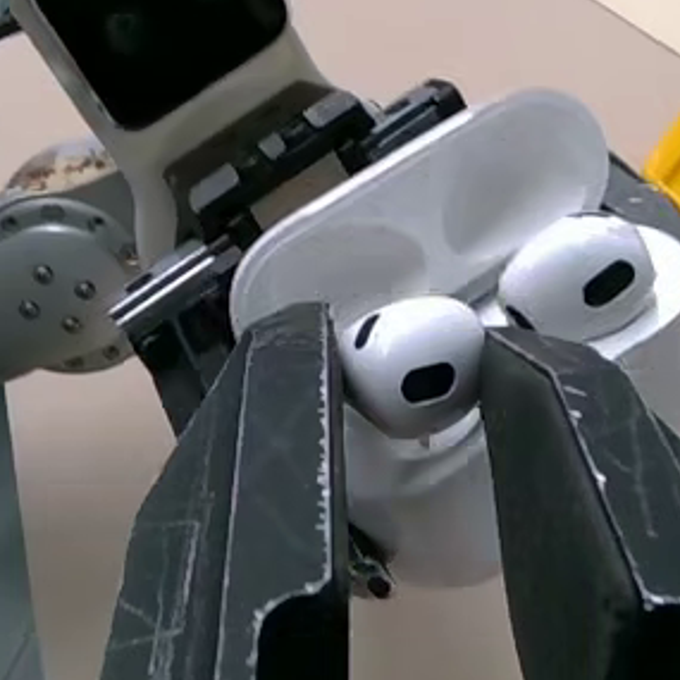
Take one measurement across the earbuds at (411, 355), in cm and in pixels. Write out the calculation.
True size: about 1.6 cm
Endpoints: (411, 299), (411, 437)
Apparent size = 437 - 299 = 138 px
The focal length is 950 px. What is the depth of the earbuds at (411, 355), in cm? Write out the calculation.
Distance from the camera = focal length * true size / apparent size = 950 * 1.6 / 138 = 11.0 cm
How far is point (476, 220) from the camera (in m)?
0.119
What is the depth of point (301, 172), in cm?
16.9
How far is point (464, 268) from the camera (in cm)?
11.9
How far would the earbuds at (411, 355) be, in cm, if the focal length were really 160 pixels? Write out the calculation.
Distance from the camera = focal length * true size / apparent size = 160 * 1.6 / 138 = 1.9 cm
